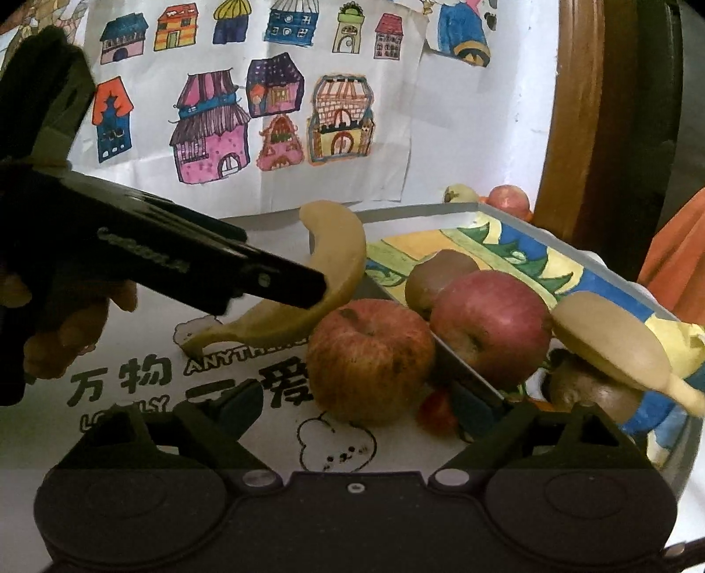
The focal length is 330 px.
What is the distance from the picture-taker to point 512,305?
0.15 meters

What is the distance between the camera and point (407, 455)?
15.2 cm

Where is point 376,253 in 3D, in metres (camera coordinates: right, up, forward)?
(0.020, 0.051, 0.330)

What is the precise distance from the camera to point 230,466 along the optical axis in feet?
0.19

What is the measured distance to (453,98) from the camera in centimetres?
36.6

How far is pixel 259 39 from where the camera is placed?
0.22 metres

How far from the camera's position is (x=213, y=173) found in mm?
280

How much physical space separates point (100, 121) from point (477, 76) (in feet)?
1.52

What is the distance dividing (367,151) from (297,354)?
0.25 metres

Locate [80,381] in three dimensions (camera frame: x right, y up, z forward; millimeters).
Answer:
(-191, -53, 164)

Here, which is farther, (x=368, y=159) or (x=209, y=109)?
(x=368, y=159)

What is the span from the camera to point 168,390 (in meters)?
0.17

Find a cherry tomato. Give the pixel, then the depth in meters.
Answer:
(436, 411), 0.157 meters

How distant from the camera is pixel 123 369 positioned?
0.592 feet

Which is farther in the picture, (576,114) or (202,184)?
(576,114)

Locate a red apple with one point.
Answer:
[370, 361]

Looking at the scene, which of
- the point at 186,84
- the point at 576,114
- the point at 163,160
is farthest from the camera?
the point at 576,114

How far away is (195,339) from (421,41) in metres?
0.40

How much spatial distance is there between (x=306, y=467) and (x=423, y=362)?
0.08 meters

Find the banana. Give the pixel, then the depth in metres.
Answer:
(343, 246), 0.209 metres
